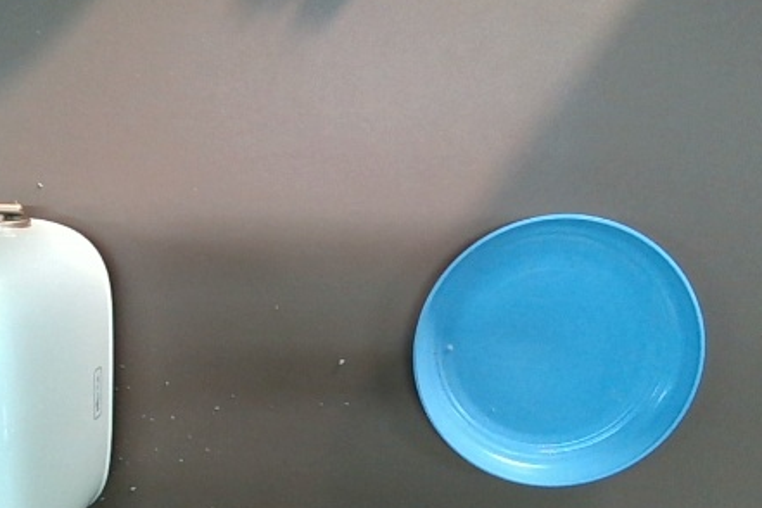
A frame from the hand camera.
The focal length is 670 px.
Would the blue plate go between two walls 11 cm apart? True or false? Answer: False
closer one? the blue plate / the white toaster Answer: The white toaster
